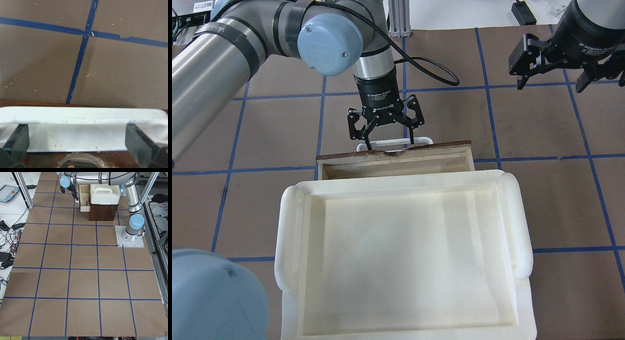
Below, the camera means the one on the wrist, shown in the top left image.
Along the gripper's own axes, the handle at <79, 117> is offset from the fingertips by zero centimetres to the right, one centimetre up and two centimetres back.
